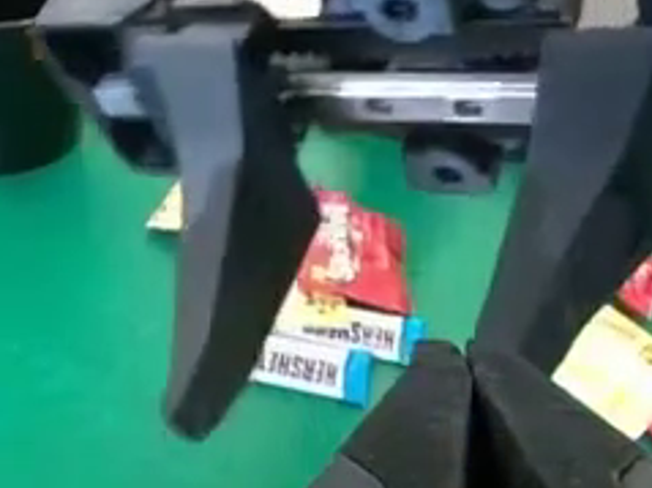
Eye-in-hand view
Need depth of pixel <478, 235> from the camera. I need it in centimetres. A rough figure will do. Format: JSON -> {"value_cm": 58}
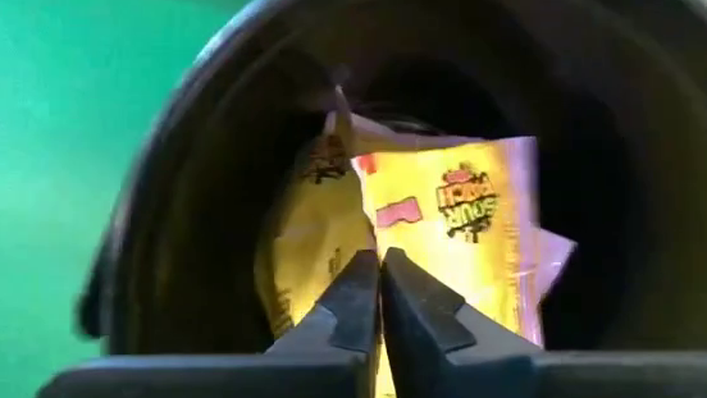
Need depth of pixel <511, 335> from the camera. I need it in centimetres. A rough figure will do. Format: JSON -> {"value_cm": 6}
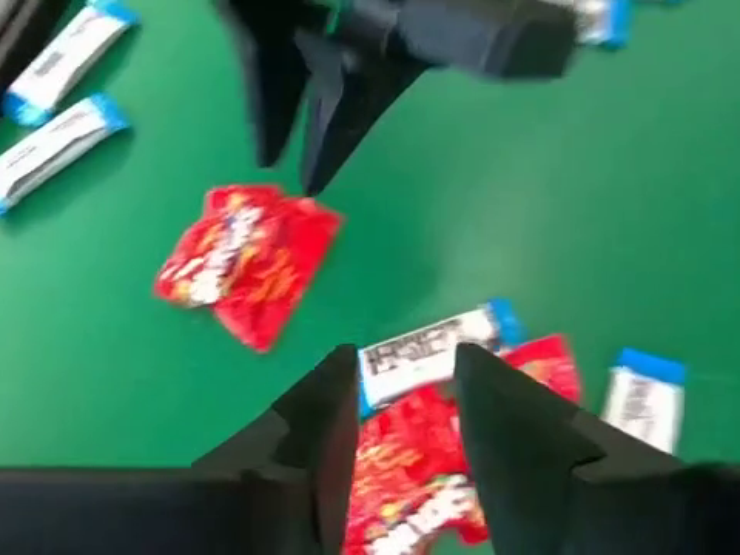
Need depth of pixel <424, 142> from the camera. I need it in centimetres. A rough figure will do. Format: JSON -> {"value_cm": 29}
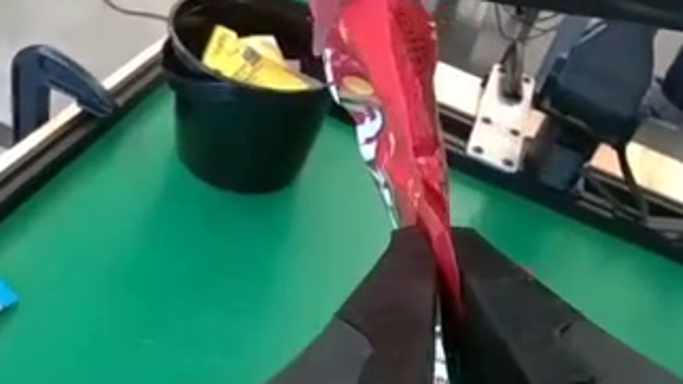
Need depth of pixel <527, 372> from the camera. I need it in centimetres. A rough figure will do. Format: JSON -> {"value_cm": 6}
